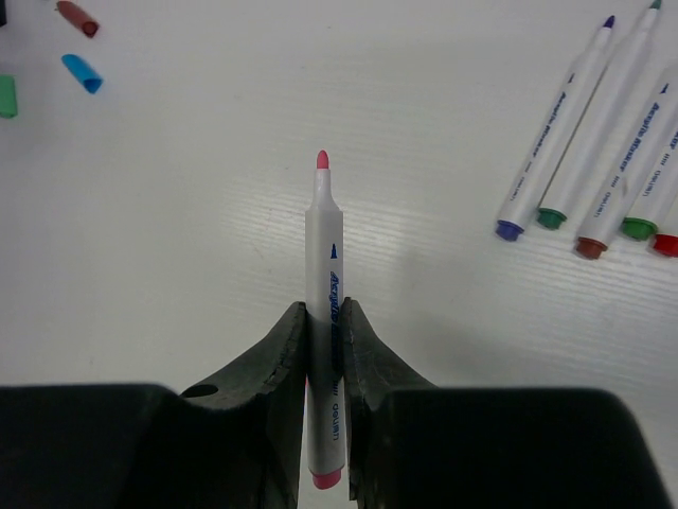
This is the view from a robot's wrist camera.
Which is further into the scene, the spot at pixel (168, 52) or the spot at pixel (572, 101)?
That would be the spot at pixel (168, 52).
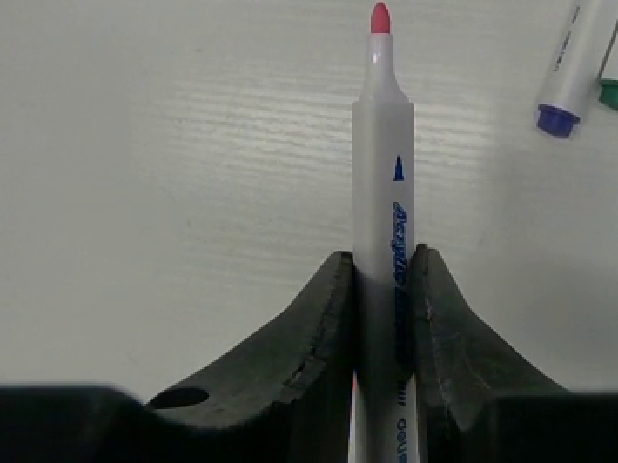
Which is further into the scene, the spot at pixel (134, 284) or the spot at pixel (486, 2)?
That would be the spot at pixel (134, 284).
